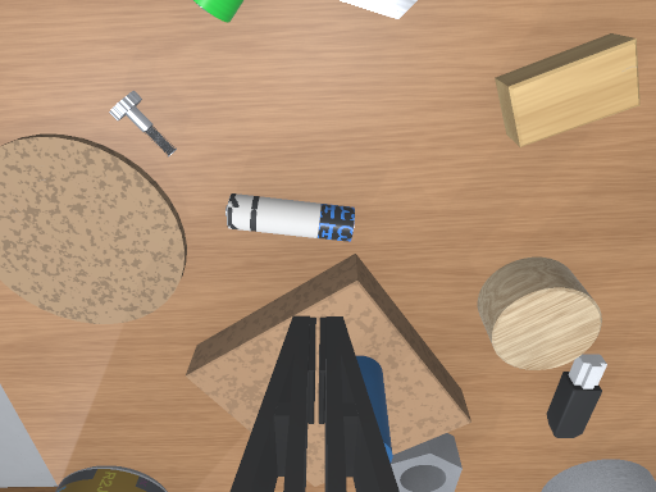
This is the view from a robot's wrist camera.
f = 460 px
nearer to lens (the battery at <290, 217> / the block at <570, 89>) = the block
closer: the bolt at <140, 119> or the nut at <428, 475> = the bolt
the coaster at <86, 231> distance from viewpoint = 19.6 cm
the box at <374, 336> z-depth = 19.9 cm
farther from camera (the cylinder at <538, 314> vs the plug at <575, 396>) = the plug
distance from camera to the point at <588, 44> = 15.7 cm
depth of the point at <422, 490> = 26.0 cm
